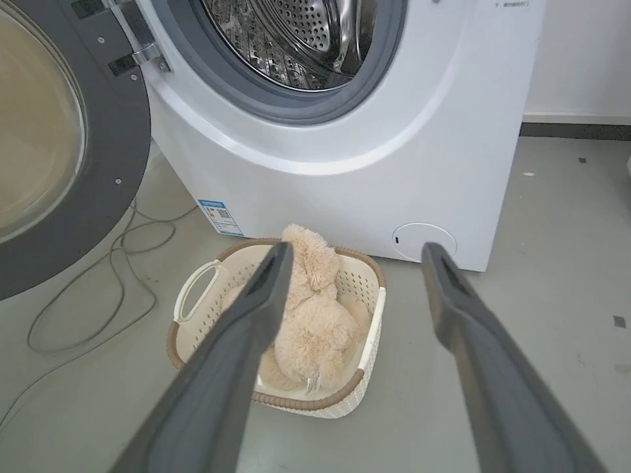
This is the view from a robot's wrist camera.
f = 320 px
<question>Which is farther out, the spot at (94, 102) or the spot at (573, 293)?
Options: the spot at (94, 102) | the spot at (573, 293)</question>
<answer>the spot at (573, 293)</answer>
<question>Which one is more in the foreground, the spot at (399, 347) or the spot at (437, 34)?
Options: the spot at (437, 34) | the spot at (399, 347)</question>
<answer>the spot at (437, 34)</answer>
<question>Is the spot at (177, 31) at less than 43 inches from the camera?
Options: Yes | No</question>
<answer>Yes</answer>
